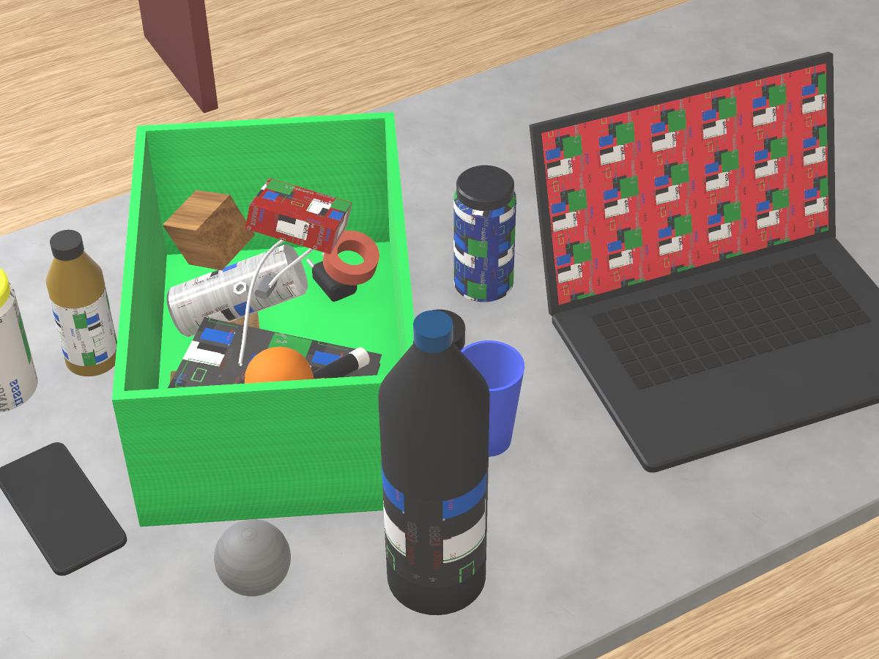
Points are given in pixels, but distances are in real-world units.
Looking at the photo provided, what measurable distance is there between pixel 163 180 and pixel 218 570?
46.5 cm

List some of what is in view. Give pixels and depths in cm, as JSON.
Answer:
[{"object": "ball", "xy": [252, 557], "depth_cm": 135.6}, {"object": "can", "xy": [222, 296], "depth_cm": 156.9}]

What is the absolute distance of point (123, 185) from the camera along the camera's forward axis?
112.59 inches

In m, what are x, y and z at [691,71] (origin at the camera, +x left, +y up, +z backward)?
(-0.310, 0.318, -1.959)

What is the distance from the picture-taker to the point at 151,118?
3.00 meters

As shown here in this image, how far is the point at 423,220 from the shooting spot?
176.2cm

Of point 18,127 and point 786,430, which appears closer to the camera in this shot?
point 786,430

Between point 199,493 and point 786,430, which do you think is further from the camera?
point 786,430

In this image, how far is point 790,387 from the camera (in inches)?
61.39

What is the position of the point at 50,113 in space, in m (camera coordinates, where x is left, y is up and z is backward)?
(0.736, 0.410, -3.016)

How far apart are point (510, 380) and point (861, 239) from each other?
48.1 centimetres

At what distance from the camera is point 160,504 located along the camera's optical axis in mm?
1436

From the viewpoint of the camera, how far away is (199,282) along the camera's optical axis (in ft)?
5.18

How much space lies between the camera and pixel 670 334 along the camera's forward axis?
5.289 ft

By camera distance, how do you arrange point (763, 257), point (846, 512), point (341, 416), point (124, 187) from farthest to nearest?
1. point (124, 187)
2. point (763, 257)
3. point (846, 512)
4. point (341, 416)

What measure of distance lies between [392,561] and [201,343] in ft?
1.03

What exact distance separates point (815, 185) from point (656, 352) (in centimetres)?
26.7

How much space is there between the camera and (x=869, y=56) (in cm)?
197.9
